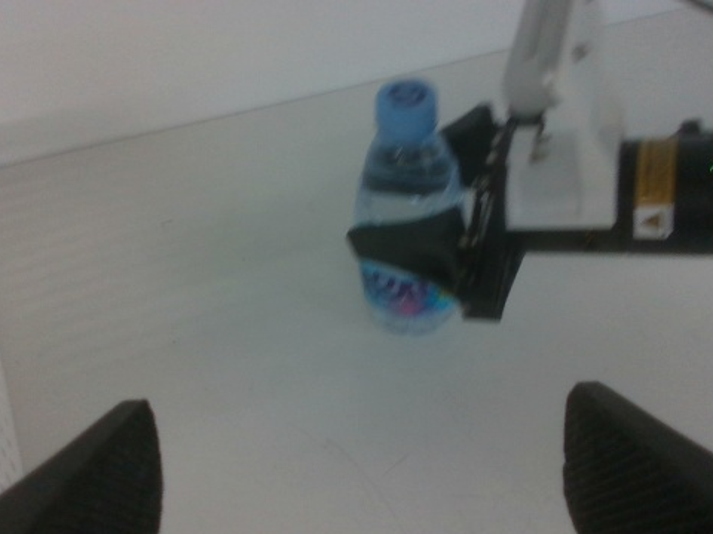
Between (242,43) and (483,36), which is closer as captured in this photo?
(242,43)

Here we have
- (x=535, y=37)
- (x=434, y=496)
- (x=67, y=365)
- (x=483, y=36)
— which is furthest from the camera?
(x=483, y=36)

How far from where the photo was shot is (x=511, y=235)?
1.001ft

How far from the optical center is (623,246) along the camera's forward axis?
300mm

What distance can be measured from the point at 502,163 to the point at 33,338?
0.33m

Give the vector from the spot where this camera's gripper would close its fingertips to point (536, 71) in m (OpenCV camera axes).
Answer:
(0.070, -0.110, 0.153)

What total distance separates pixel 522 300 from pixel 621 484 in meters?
0.38

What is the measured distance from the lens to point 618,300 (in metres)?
0.47

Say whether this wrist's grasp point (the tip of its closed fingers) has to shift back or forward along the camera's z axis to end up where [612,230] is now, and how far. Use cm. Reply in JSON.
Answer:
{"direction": "forward", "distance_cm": 17.6}

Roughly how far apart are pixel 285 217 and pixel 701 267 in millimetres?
305

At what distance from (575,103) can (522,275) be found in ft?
0.70

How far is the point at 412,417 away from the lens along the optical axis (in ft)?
1.33

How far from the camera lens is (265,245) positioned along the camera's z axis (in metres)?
0.50

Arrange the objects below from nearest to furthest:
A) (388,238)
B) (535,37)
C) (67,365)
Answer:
(535,37) → (388,238) → (67,365)

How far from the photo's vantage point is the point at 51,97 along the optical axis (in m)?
0.55

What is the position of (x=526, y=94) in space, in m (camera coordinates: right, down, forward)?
(0.071, -0.072, 0.282)

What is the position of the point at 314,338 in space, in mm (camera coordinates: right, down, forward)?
(-28, 48, 444)

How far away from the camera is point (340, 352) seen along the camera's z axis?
437 millimetres

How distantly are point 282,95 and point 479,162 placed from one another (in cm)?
33.5

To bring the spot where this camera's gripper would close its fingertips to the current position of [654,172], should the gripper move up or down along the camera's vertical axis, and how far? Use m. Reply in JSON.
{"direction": "up", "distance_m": 0.071}

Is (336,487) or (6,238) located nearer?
(336,487)

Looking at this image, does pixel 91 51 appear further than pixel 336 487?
Yes

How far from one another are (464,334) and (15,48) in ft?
1.30

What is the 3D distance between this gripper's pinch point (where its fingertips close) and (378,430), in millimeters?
289

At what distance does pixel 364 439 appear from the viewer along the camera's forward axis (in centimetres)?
39.7

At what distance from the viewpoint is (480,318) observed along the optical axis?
329 mm

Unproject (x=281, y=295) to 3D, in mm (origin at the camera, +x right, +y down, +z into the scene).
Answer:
(-52, 20, 468)
